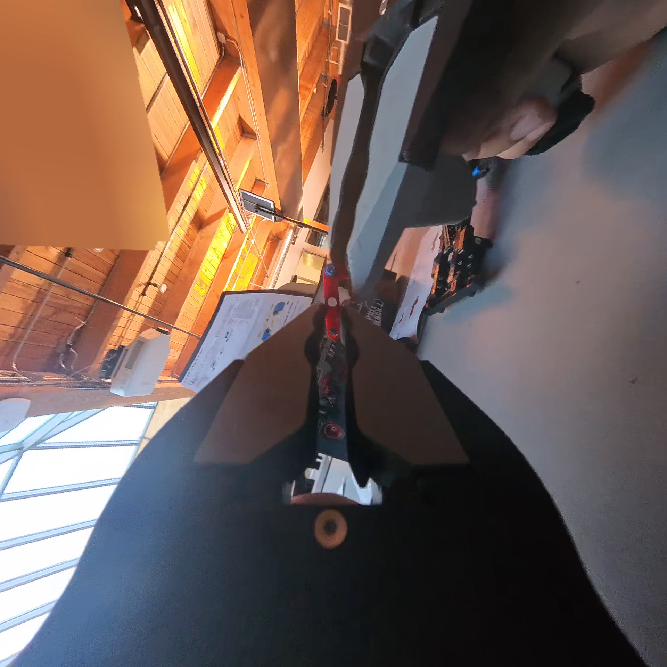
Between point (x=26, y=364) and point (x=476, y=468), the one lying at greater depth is point (x=26, y=364).
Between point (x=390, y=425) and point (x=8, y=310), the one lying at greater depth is point (x=8, y=310).
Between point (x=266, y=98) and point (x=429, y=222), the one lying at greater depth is point (x=266, y=98).
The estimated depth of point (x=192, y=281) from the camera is 459 cm.
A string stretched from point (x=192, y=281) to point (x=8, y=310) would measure 235 cm.
